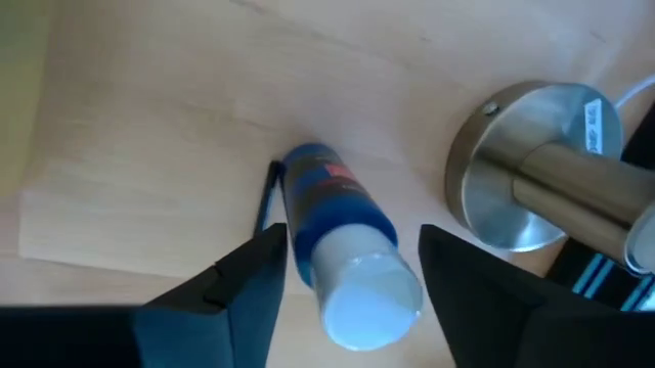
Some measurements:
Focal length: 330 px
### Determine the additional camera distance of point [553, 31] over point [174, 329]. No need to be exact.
5 inches

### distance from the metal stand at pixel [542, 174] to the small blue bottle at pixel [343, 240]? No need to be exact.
5 inches

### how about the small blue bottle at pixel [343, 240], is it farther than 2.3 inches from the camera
yep

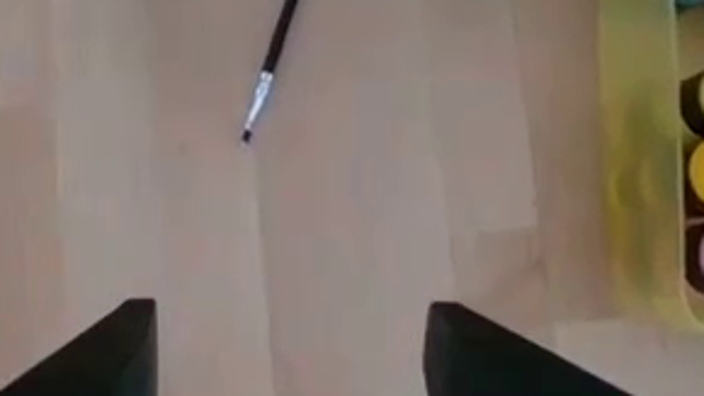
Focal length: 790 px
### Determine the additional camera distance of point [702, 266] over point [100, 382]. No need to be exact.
11 inches

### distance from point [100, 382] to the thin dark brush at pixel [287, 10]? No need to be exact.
13 inches

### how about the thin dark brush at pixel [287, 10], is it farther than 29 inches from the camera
nope

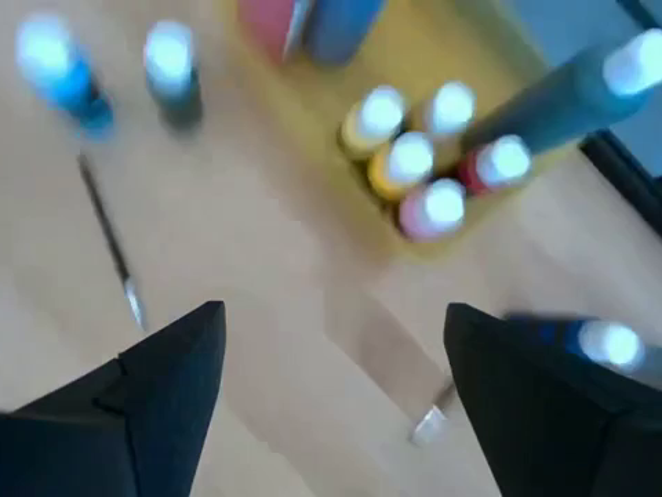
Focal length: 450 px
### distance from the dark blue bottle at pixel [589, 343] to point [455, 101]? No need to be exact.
7 inches

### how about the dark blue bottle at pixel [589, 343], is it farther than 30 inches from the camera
nope

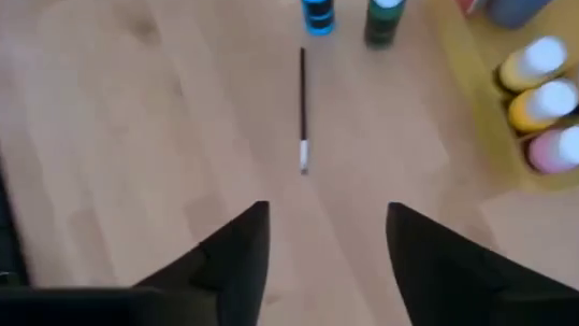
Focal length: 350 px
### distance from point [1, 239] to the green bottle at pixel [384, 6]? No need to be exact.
19 inches

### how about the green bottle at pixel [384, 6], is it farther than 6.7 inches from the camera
yep

